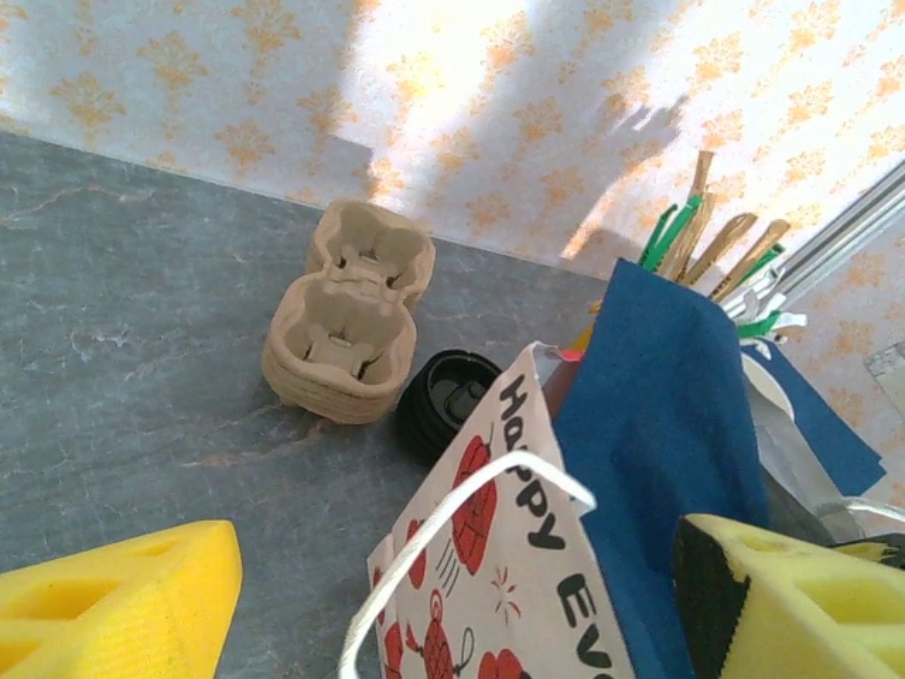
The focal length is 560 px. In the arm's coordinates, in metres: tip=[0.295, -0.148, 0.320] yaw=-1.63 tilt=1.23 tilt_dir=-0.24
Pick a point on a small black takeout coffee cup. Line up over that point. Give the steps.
Small black takeout coffee cup: at (450, 403)
Where the gripper would land: below the image
Error right in the image ~ 0.118 m
Error up in the image ~ 0.229 m
Image right, in the arm's axes = (cos(yaw), sin(yaw)) = (cos(-1.63), sin(-1.63)) = (-0.059, -0.998)
Image up, in the arm's axes = (-sin(yaw), cos(yaw)) = (0.998, -0.059)
Move = error right * image right + error up * image up = 0.118 * (-0.059, -0.998) + 0.229 * (0.998, -0.059) = (0.222, -0.131) m
Goal = tip + move = (0.295, -0.148) + (0.222, -0.131) = (0.517, -0.279) m
Length of the move = sqrt(0.222**2 + (-0.131)**2) = 0.258 m
Lined up already (within 0.02 m)? 0.258 >= 0.02, so no
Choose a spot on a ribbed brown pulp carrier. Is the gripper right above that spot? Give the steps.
Ribbed brown pulp carrier: at (347, 333)
Where the gripper would land: below the image
Error right in the image ~ 0.027 m
Error up in the image ~ 0.278 m
Image right, in the arm's axes = (cos(yaw), sin(yaw)) = (cos(-1.63), sin(-1.63)) = (-0.059, -0.998)
Image up, in the arm's axes = (-sin(yaw), cos(yaw)) = (0.998, -0.059)
Move = error right * image right + error up * image up = 0.027 * (-0.059, -0.998) + 0.278 * (0.998, -0.059) = (0.276, -0.043) m
Goal = tip + move = (0.295, -0.148) + (0.276, -0.043) = (0.571, -0.191) m
Length of the move = sqrt(0.276**2 + (-0.043)**2) = 0.279 m
Lined up (within 0.02 m)? 0.279 >= 0.02, so no
